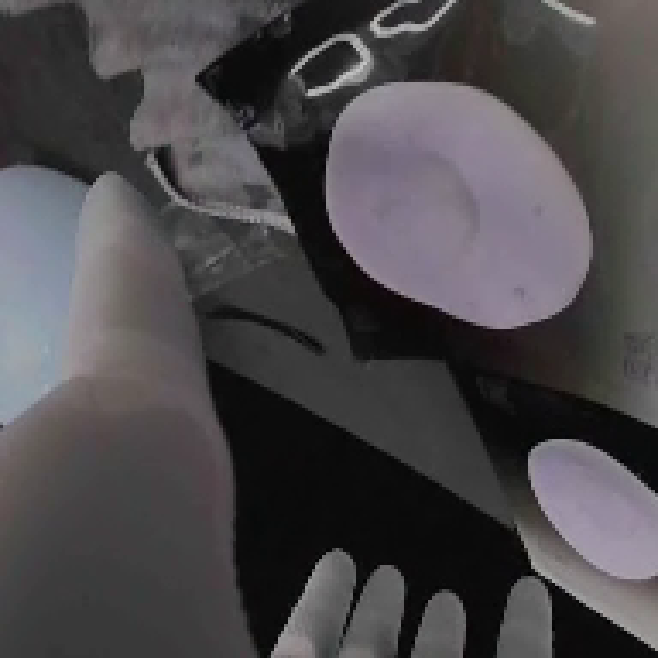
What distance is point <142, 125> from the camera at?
206 mm
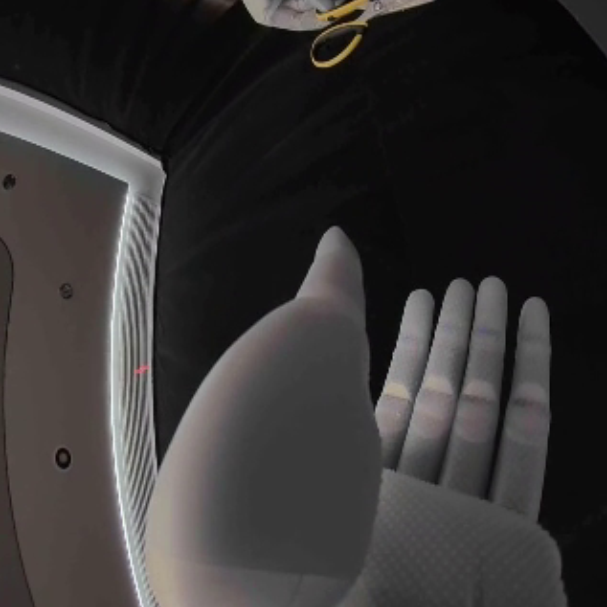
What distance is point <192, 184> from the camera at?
1203 mm
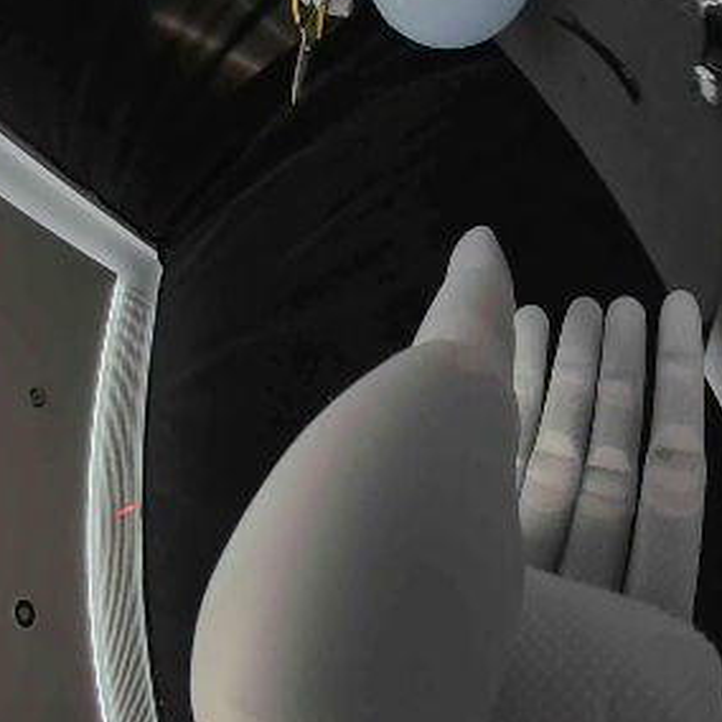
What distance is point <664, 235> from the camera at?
227 mm
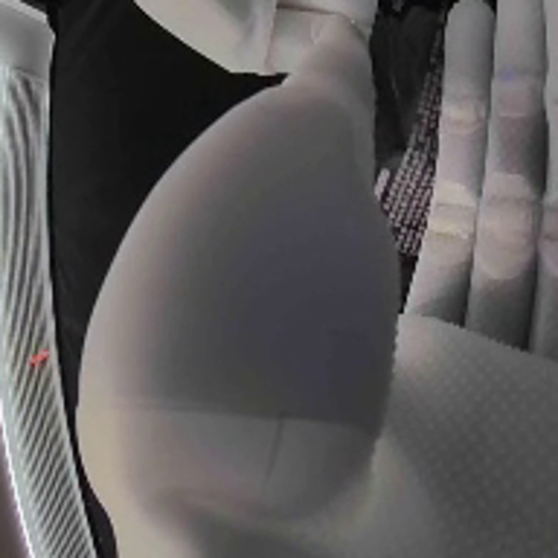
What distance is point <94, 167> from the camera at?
1133 mm
